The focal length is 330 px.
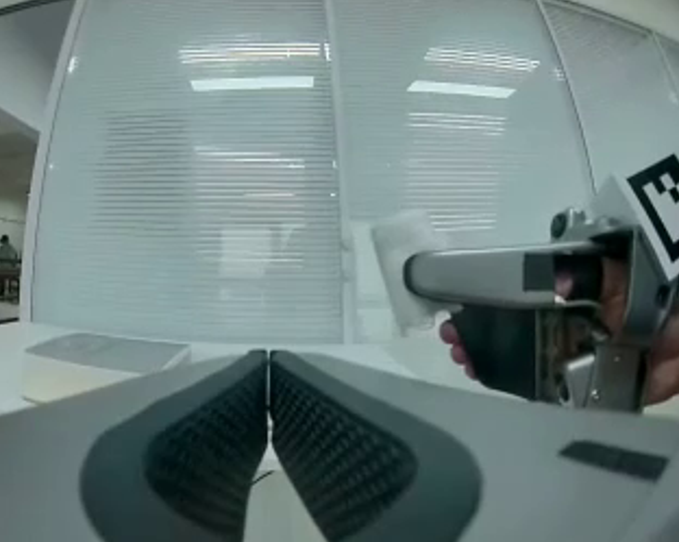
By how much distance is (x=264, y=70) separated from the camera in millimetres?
958

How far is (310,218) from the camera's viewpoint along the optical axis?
102.5cm

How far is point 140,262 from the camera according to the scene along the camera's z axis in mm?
939

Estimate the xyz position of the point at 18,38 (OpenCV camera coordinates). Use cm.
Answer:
(-193.4, -133.5, 105.0)

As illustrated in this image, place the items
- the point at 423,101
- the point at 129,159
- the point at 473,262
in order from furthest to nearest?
the point at 423,101 → the point at 129,159 → the point at 473,262

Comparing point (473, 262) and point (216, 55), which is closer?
point (473, 262)

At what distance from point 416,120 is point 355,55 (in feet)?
1.046

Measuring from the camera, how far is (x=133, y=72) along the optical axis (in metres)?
0.868

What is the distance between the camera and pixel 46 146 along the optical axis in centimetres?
81.8

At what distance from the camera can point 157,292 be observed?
3.146 feet

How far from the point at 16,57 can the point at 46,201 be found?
60.20 inches

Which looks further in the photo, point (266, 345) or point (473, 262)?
point (266, 345)

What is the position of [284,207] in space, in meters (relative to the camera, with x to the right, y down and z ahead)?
(-0.171, -0.195, 1.008)

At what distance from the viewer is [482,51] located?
42.86 inches

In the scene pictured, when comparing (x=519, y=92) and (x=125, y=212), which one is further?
(x=519, y=92)

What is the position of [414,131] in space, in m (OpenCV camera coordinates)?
(0.270, -0.459, 1.060)

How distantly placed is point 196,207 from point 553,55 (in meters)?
1.582

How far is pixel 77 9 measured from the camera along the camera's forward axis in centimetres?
76.8

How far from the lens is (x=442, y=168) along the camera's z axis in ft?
3.562

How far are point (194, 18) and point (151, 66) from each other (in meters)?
0.258

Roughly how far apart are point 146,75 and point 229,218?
62.0 centimetres

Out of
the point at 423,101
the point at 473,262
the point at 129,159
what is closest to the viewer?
the point at 473,262

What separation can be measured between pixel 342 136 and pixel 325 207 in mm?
247
